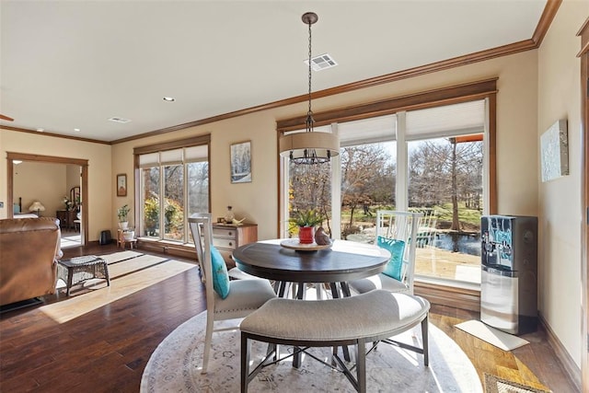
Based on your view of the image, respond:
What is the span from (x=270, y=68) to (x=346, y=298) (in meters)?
2.63

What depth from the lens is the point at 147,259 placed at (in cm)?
550

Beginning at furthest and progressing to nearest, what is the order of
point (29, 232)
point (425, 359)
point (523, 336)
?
point (29, 232), point (523, 336), point (425, 359)

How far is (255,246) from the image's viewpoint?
2.43 metres

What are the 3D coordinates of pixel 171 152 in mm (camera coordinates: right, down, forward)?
(-2663, -957, 6125)

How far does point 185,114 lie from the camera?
5.07 m

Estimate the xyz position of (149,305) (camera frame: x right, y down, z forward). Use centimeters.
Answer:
(-164, 123, 320)

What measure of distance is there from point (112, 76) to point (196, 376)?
11.2 ft

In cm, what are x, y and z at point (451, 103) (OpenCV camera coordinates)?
(174, -103, 313)

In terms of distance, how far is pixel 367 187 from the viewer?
12.2ft

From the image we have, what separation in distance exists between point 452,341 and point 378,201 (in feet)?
5.76

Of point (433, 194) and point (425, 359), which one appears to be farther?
point (433, 194)

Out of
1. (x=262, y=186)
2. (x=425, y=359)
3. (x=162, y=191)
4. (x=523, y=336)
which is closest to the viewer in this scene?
(x=425, y=359)

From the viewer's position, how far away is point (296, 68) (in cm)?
323

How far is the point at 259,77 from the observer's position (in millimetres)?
3498

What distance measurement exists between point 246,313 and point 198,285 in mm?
2190

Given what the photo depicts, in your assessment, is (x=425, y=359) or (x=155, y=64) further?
(x=155, y=64)

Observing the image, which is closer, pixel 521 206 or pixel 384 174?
pixel 521 206

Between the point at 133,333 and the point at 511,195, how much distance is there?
12.5 ft

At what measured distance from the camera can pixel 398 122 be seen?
11.4 ft

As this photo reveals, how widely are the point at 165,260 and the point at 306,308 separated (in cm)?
454

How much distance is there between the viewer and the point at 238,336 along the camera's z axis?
2.47 m

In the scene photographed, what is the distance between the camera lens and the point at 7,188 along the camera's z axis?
5742 mm
